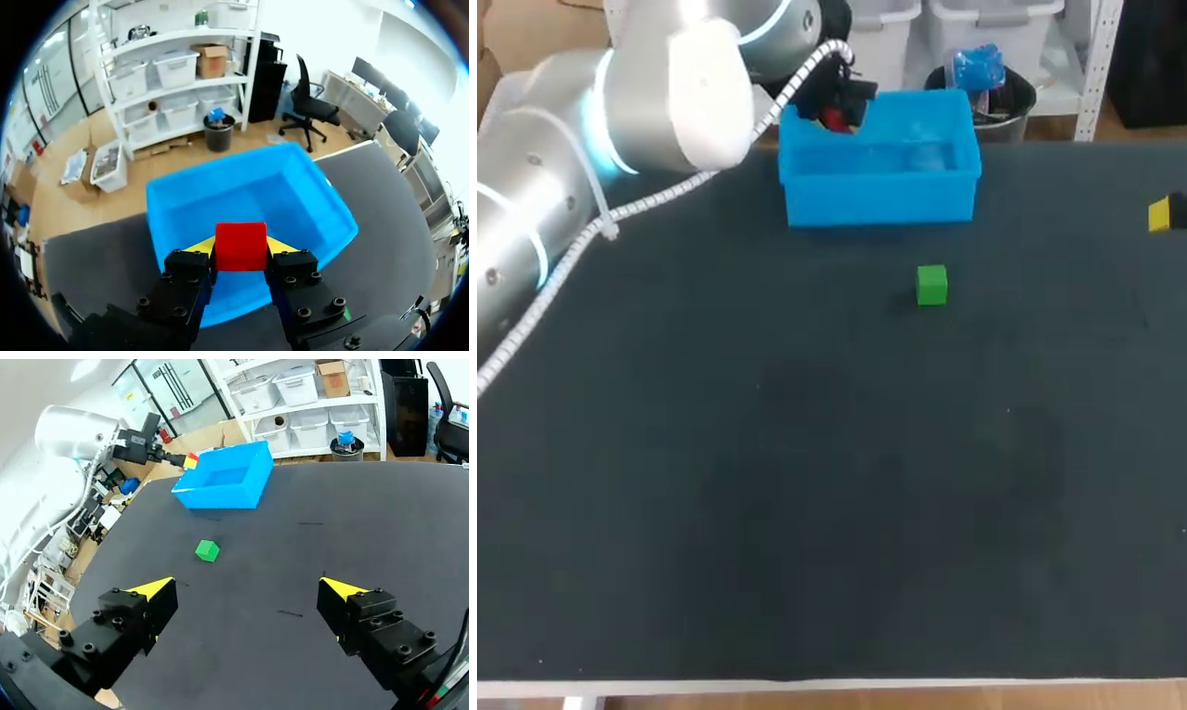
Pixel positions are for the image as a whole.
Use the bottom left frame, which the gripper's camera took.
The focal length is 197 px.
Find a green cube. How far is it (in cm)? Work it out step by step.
Location: (208, 550)
Endpoints: (195, 548), (218, 554)
Apparent span = √((218 − 195)² + (554 − 548)²) = 24 px
True span ≈ 4.5 cm
Depth = focal length × true span / apparent span = 197 × 4.5 / 24 = 36.9 cm
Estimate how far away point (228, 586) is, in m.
0.313
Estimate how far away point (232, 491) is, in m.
0.392
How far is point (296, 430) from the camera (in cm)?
141.5
